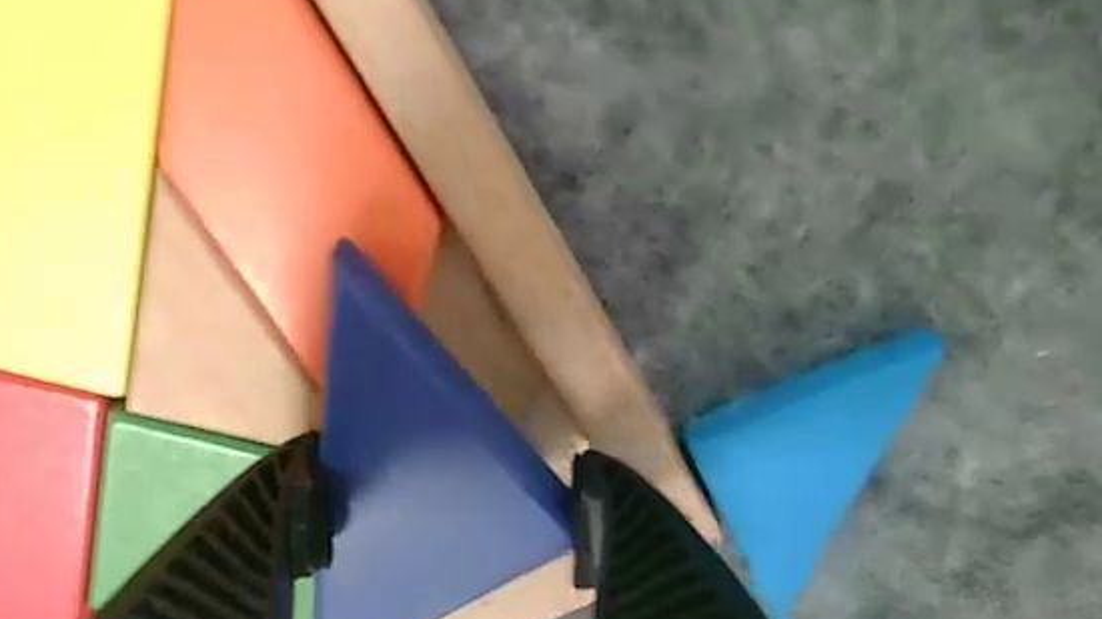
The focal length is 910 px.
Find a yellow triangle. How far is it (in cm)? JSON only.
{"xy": [1, 191], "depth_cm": 11.9}
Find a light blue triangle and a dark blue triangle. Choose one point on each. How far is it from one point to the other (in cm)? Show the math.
Light blue triangle: pixel (810, 449), depth ≈ 12.7 cm
Dark blue triangle: pixel (419, 449), depth ≈ 11.2 cm
Gap in the image plane ≈ 5.4 cm
Depth gap = 12.7 - 11.2 = 1.5 cm
Total distance = √(gap in the image plane² + depth gap²) = √(5.4² + 1.5²) = 5.6 cm
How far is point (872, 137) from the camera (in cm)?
11.6
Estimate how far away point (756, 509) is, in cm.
13.2
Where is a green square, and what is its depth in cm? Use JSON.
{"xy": [171, 491], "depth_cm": 13.8}
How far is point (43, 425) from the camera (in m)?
0.134
